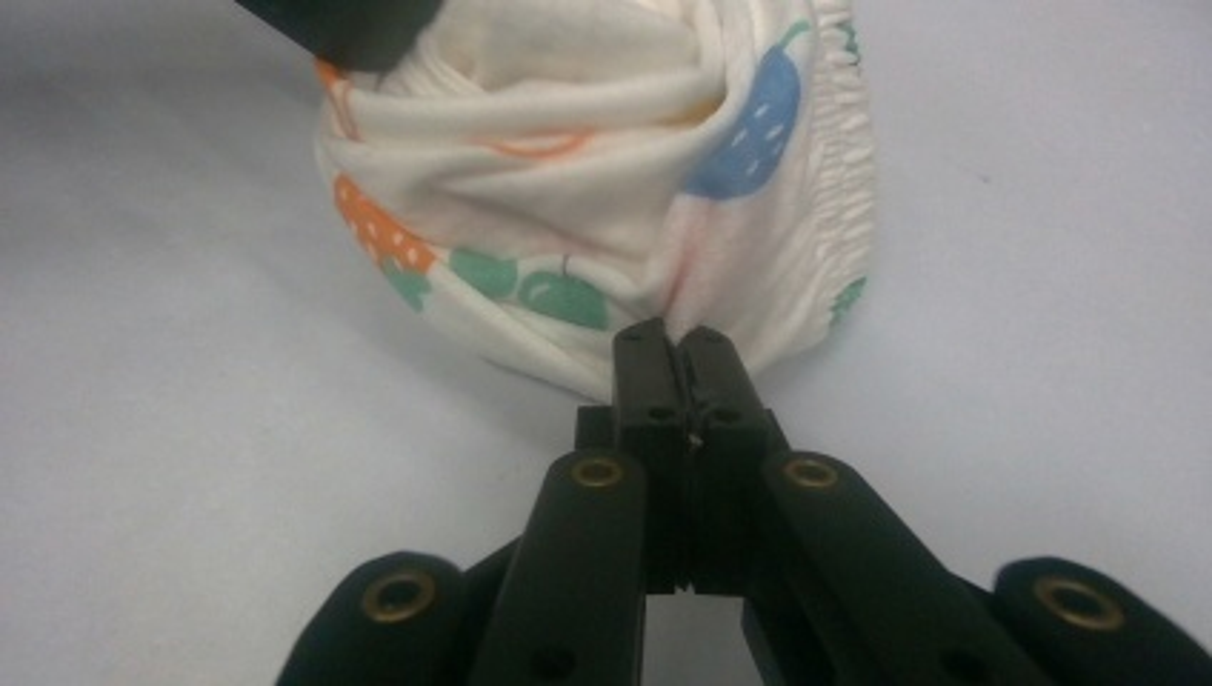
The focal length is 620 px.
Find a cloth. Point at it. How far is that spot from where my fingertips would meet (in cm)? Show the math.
Where the fingertips would meet: pixel (654, 378), depth ~ 11.2 cm
Cloth: pixel (598, 167), depth ~ 7.9 cm
Ahead = object depth - fingertip depth = 7.9 - 11.2 = -3.3 cm
Right of the fingertips ~ -1.0 cm
Down from the fingertips ~ -2.9 cm
Straight-line distance = sqrt(ahead**2 + right**2 + down**2) = sqrt((-3.3)**2 + (-1.0)**2 + (-2.9)**2) = 4.5 cm
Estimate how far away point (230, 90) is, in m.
0.151
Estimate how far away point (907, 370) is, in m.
0.131
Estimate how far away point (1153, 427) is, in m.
0.129
